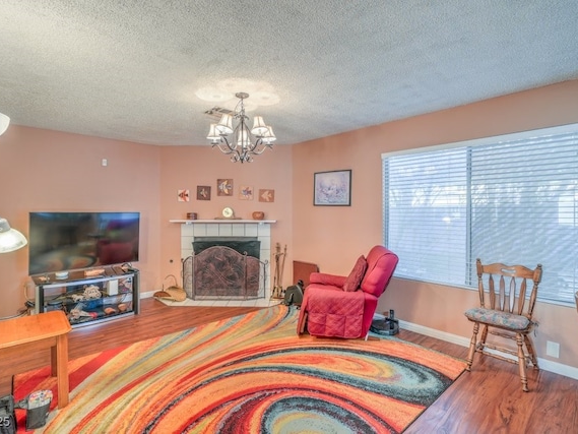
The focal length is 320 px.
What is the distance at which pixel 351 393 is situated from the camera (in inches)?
93.2

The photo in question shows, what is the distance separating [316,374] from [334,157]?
292 centimetres

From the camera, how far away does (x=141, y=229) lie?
4837 millimetres

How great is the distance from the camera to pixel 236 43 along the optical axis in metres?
2.01

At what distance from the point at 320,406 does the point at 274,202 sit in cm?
335

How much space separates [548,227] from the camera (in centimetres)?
285

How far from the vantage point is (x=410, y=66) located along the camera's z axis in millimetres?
2396

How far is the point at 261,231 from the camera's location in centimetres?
509

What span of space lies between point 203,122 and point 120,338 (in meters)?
2.60

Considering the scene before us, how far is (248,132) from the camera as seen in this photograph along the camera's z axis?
9.65 feet

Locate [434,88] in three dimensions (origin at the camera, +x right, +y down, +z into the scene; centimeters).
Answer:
(128, -113, 285)

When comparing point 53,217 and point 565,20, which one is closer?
point 565,20

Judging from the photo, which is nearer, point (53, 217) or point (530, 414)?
point (530, 414)

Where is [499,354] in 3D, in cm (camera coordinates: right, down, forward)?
(203, 133, 313)

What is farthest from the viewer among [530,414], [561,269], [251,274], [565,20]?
[251,274]

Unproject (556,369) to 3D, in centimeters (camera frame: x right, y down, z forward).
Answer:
(228, 130, 279)

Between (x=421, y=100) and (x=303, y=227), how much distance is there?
99.3 inches

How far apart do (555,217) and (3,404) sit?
14.4ft

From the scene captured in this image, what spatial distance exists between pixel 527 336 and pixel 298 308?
8.32 feet

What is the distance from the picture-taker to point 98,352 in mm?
3001

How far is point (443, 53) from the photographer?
2212 millimetres

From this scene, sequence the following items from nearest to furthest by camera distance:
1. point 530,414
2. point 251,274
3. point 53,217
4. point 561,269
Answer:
point 530,414 < point 561,269 < point 53,217 < point 251,274

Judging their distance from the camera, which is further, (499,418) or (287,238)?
(287,238)
